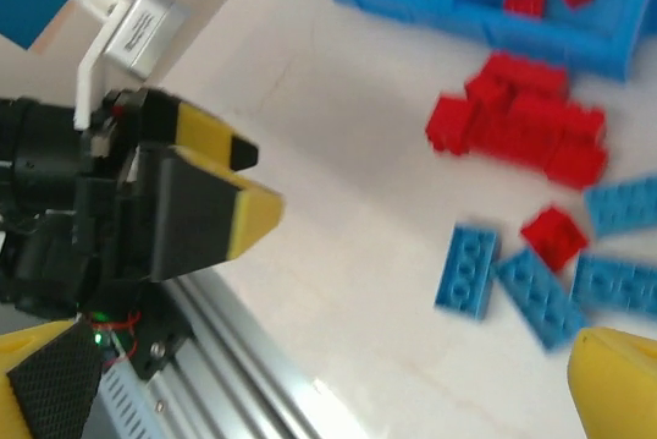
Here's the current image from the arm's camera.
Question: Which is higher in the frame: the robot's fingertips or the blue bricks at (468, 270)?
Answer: the blue bricks at (468, 270)

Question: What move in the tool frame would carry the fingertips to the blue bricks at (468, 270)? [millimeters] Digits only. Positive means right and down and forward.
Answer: +99, +143, +208

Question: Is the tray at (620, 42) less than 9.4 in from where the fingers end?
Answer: no

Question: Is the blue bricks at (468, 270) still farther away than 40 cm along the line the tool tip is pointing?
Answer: no

